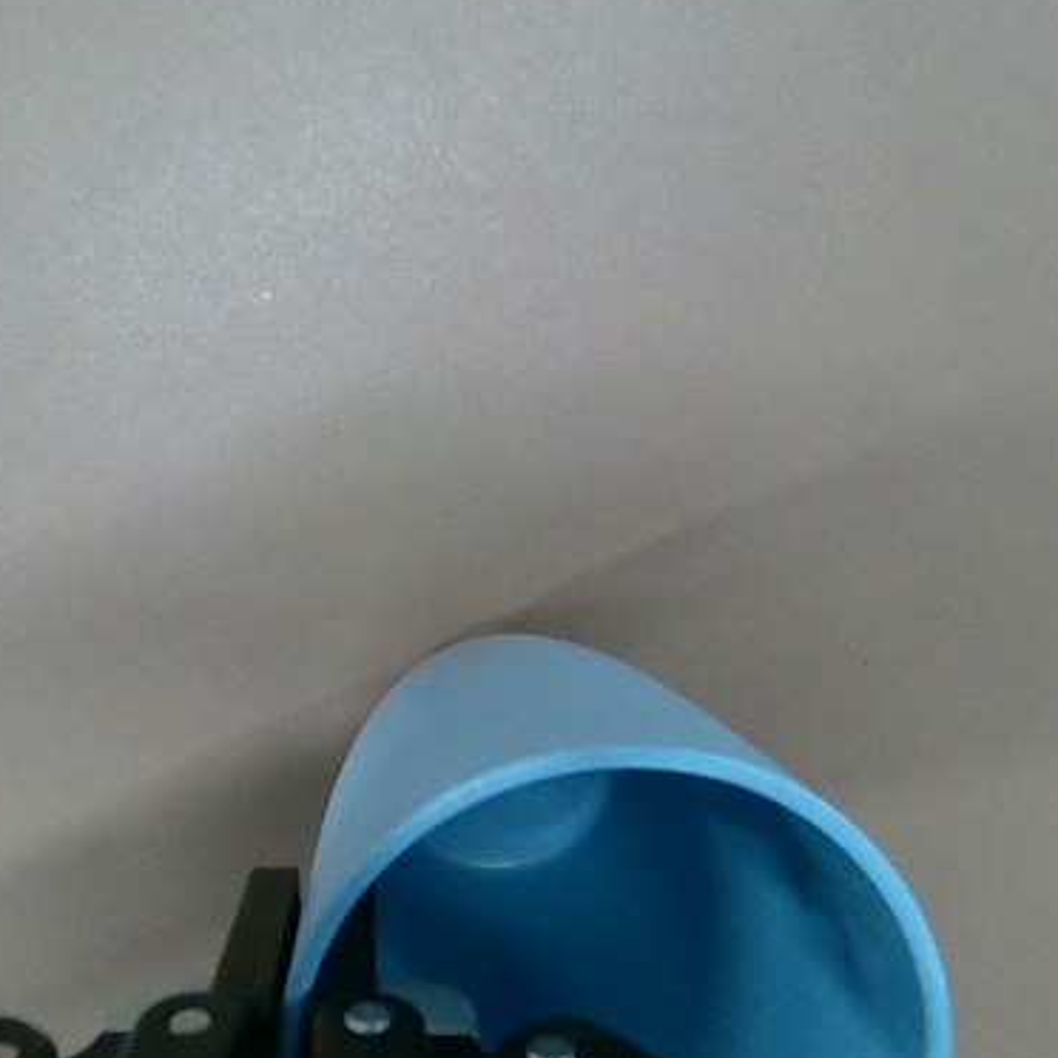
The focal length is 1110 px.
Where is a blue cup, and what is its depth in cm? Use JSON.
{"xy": [573, 848], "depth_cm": 22.4}
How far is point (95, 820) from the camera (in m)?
0.243
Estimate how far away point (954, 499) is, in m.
0.240
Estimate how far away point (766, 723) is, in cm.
24.5
